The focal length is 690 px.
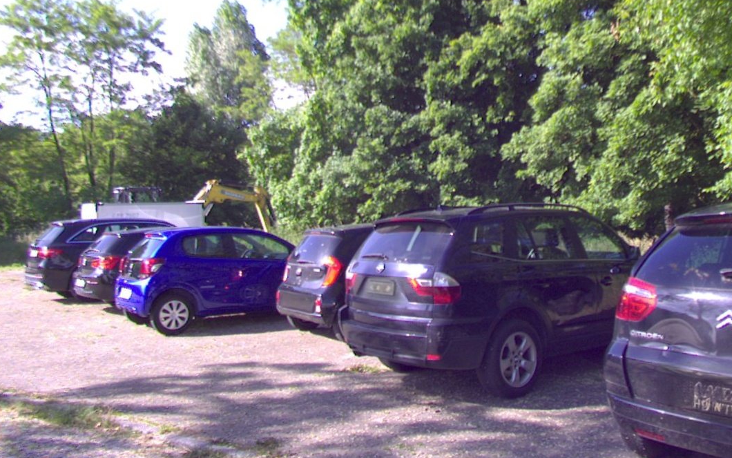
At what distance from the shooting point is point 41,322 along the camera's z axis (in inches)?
479

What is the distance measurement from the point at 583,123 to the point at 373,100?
31.8ft

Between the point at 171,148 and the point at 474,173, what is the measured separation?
78.1ft

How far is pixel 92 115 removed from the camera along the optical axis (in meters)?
49.0

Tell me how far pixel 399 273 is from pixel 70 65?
48036 millimetres

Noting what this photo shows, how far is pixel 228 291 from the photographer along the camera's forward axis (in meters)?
10.3

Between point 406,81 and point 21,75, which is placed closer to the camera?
point 406,81

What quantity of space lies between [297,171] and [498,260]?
26341 millimetres

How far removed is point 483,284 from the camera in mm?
5685

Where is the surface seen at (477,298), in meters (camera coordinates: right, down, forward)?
(0.92, 0.56, 5.60)

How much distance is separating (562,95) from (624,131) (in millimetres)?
2630

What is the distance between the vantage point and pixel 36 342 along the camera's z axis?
10.1m

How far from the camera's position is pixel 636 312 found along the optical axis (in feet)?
13.7

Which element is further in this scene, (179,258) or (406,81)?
(406,81)

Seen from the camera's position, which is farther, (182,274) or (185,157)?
(185,157)

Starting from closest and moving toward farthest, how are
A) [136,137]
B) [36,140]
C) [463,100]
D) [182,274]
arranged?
[182,274]
[463,100]
[136,137]
[36,140]

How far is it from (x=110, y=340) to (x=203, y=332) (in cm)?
122

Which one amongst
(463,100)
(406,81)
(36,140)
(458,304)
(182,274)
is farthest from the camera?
(36,140)

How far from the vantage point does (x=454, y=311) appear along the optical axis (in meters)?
5.62

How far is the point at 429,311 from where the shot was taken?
5617mm

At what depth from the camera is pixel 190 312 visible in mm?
9961

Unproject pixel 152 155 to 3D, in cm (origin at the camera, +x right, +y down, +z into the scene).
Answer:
(-1281, -437, 4361)

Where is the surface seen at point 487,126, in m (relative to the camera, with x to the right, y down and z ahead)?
(4.83, -3.97, 26.81)
